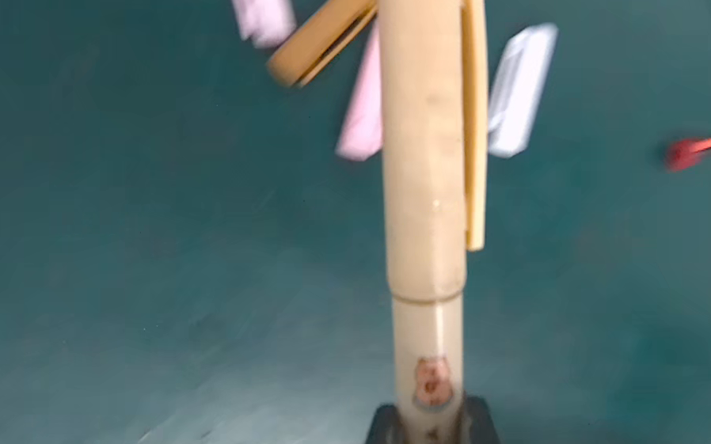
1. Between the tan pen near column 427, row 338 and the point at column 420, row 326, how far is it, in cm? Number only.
0.2
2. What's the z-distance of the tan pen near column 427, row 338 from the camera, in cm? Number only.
8.7
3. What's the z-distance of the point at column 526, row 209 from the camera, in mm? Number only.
241
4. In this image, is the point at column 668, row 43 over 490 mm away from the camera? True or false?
False.
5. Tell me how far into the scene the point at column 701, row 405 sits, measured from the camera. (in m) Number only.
0.263
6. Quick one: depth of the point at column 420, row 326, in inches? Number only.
3.4
